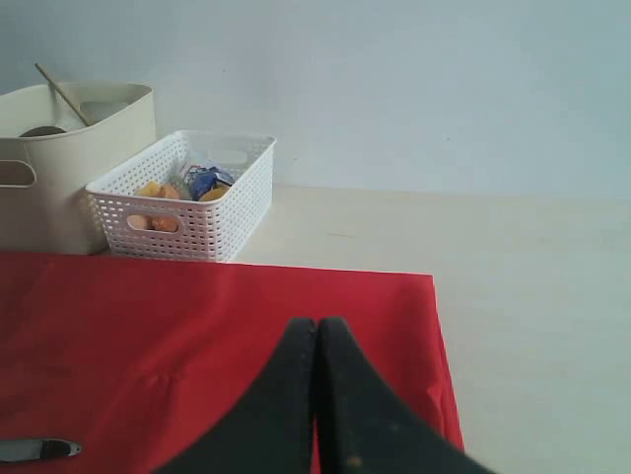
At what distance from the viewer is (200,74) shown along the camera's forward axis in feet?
2.162

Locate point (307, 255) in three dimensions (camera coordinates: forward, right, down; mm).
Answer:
(546, -7, 42)

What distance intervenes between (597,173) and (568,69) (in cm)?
15.0

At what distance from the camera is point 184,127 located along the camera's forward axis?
27.69 inches

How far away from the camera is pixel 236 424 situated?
0.072 meters

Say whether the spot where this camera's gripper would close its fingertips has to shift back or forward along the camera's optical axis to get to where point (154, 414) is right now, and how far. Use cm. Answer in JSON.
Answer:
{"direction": "forward", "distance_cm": 22.2}

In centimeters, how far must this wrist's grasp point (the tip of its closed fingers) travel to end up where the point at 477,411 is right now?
28.4

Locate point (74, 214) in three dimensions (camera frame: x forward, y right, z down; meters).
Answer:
(0.515, -0.251, -0.003)

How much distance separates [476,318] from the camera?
0.449m

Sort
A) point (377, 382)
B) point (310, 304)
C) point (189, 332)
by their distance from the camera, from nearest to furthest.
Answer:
point (377, 382) → point (189, 332) → point (310, 304)

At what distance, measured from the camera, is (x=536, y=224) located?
0.610 metres

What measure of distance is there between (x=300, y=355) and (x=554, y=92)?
2.027 ft

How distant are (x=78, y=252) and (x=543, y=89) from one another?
1.903 feet

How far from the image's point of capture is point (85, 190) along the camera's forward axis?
0.510 metres

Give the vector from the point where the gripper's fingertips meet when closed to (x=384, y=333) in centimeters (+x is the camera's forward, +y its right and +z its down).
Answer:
(29.2, 5.8, 6.4)

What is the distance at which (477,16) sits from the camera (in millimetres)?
574

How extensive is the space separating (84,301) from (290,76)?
372 mm

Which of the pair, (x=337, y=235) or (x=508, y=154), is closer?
(x=337, y=235)

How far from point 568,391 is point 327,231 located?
1.003ft

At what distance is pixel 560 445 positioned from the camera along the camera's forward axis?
331mm

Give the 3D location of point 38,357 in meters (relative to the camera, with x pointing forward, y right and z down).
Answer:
(0.387, -0.217, 0.111)

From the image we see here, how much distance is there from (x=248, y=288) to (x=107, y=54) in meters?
0.412

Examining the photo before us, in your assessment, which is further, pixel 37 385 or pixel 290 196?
pixel 290 196

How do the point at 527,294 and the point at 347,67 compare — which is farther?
the point at 347,67

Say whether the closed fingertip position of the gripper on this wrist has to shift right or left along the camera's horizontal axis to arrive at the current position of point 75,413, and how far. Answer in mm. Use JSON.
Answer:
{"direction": "left", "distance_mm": 168}

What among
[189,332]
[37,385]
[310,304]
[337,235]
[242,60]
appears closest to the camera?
[37,385]

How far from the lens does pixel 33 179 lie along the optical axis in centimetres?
48.6
